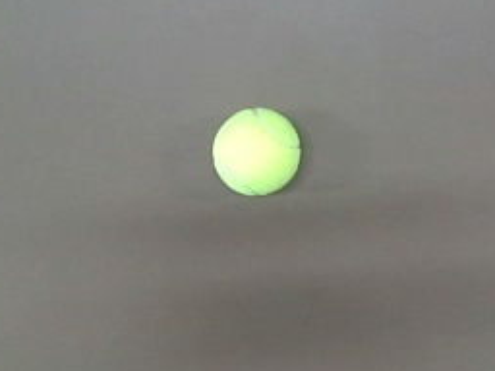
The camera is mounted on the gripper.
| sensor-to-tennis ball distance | 22 in. |
